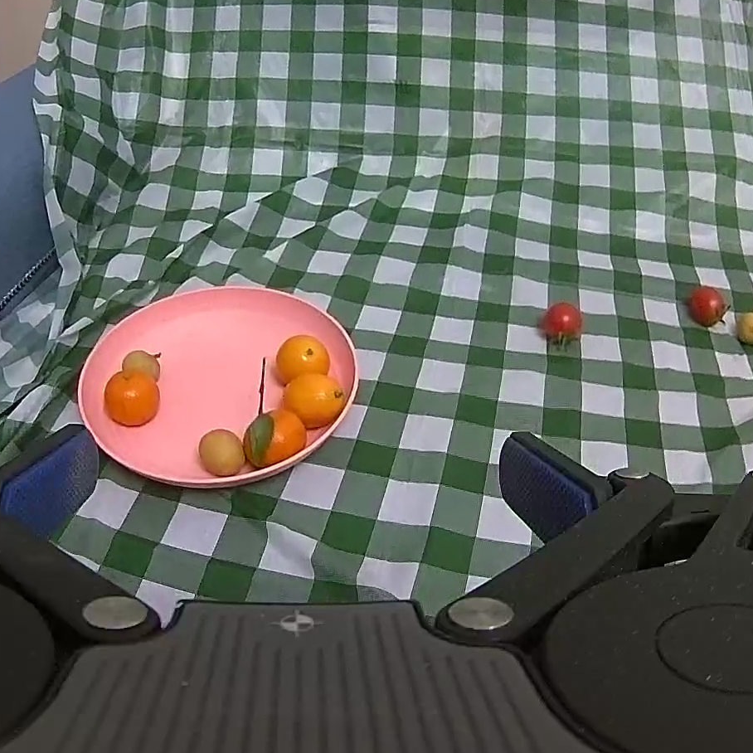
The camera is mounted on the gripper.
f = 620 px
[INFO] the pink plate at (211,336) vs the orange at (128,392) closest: orange
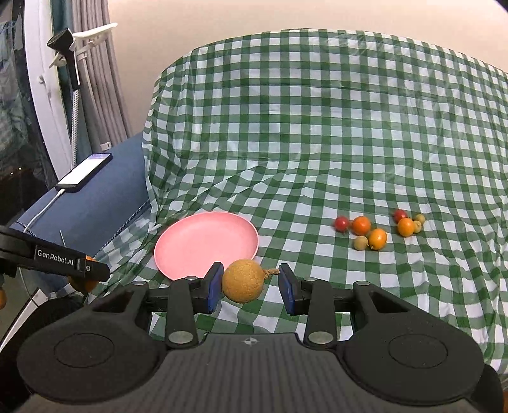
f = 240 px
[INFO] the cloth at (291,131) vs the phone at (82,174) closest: phone
